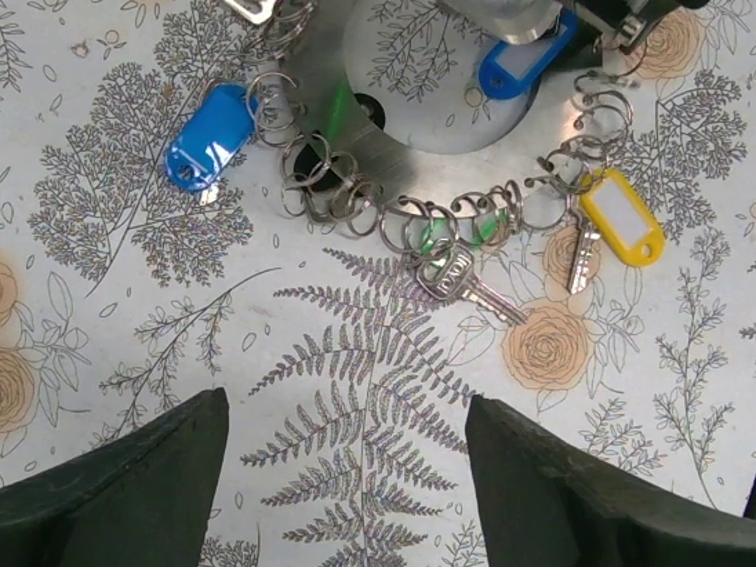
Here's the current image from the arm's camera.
### If the yellow tag seen at <614, 207> were knocked directly away from the blue tag seen at <213, 137>, would it slide toward the right or left edge of the picture?
Right.

### If I nudge the yellow tag seen at <614, 207> closer to the blue tag seen at <213, 137>, which way does it travel in the photo, left or right?
Left.

